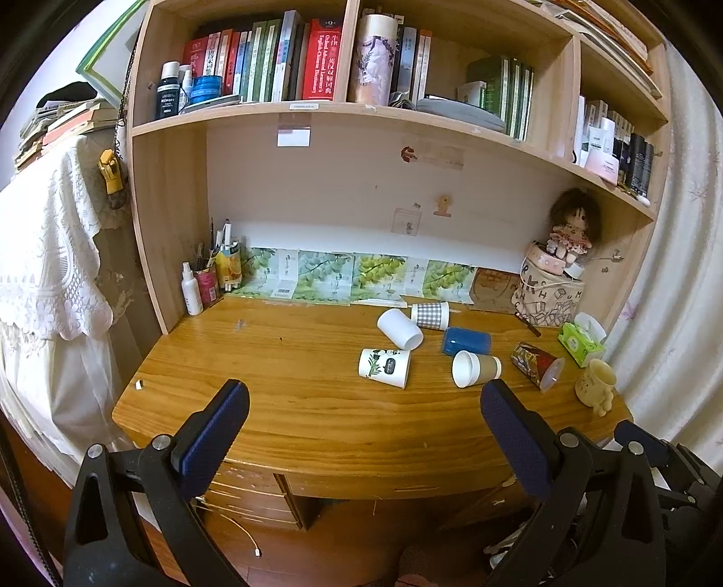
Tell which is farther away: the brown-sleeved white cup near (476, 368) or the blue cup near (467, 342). the blue cup
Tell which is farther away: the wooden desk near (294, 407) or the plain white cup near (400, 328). the plain white cup
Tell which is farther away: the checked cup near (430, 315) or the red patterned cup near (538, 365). the checked cup
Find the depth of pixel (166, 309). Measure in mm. 520 millimetres
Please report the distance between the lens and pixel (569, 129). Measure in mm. 307 millimetres
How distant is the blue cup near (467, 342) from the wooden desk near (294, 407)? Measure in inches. 14.3 inches
